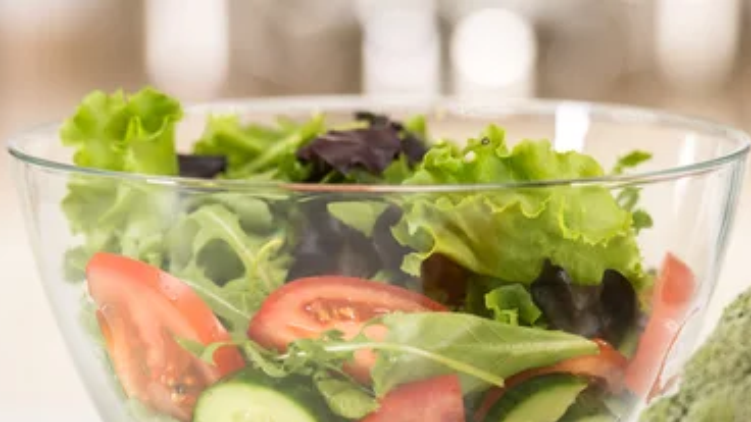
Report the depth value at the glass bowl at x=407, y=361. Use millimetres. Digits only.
853
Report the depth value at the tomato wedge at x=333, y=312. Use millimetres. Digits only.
857
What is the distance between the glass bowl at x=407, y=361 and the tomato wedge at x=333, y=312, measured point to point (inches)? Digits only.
1.1
